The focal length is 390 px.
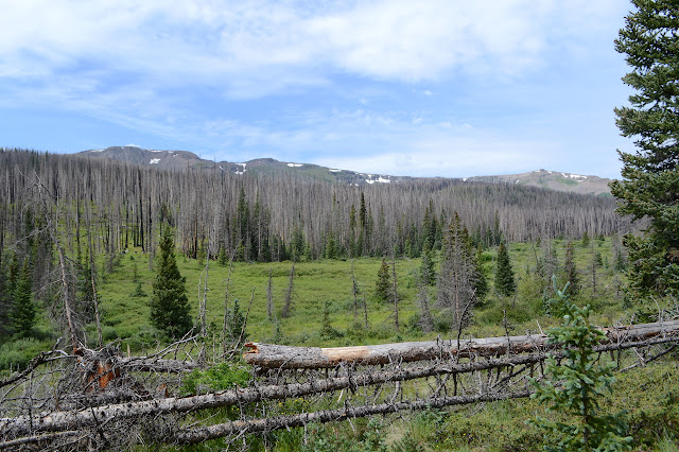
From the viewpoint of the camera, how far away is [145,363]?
6207 millimetres

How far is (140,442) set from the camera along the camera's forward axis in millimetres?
5191

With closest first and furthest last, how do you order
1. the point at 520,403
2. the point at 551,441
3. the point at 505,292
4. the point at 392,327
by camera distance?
the point at 551,441
the point at 520,403
the point at 392,327
the point at 505,292

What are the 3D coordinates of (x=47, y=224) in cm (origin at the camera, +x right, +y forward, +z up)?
(-568, 752, 3)

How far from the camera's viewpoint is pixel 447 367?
22.2 ft

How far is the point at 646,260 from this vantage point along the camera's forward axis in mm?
11414

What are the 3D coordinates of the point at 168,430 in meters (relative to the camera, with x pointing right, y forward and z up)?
(-2.37, 5.35, -2.82)

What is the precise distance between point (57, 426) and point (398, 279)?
1854 inches

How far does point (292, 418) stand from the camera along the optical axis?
227 inches

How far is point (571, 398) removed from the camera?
2.75 m

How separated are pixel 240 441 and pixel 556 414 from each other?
15.9 feet

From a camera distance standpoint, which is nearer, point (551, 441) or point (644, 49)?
point (551, 441)

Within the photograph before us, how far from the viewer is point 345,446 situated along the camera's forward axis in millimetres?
5125

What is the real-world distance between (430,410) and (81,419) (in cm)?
495

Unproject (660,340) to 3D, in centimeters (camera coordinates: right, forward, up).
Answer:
(645, 778, -229)

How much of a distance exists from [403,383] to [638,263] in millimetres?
8253

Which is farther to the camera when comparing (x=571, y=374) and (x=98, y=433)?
(x=98, y=433)

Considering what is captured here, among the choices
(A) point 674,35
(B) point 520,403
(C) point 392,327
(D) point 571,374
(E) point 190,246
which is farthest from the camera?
(E) point 190,246

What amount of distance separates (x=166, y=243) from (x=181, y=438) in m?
23.0

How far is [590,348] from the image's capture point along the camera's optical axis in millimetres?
2691

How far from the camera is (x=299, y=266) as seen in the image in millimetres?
61719

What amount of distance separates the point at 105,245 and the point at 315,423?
75.2 m

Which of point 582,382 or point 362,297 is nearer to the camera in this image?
point 582,382
